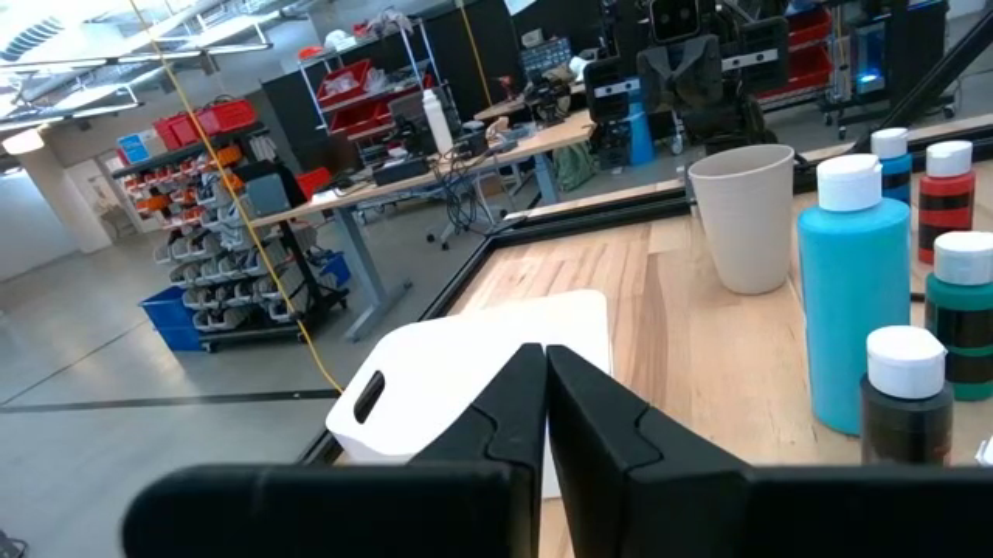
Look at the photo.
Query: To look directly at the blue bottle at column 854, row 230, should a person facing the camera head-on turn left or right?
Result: left
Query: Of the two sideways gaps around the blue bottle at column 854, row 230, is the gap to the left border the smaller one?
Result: no
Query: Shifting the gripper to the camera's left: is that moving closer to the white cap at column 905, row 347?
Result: no
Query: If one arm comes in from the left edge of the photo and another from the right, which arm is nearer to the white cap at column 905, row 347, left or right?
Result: right
